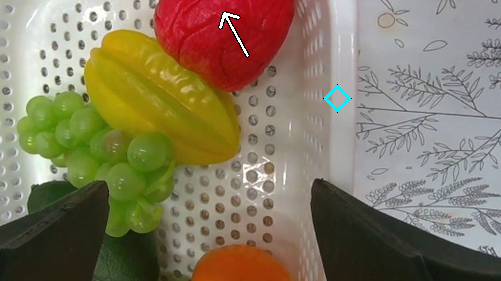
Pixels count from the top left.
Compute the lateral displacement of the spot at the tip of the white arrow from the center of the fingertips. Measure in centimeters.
Something like 0.6 centimetres to the right.
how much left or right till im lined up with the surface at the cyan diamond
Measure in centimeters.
That's 4.7 centimetres to the right.
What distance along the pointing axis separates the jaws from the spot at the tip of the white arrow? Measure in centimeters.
6.4 centimetres.
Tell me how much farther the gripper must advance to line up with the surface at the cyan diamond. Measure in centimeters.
Roughly 1.8 centimetres ahead of the tips.
